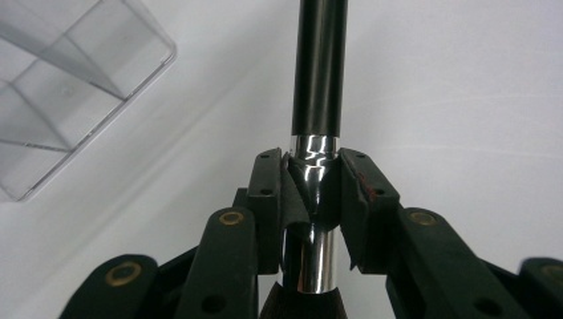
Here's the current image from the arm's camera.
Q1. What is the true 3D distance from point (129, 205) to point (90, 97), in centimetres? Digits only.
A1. 7

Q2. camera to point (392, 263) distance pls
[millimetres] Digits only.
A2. 71

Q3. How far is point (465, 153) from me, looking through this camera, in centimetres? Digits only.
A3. 15

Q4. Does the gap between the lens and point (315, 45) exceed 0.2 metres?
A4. No

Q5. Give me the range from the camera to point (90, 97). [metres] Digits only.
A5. 0.16

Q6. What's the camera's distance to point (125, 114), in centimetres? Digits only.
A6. 16

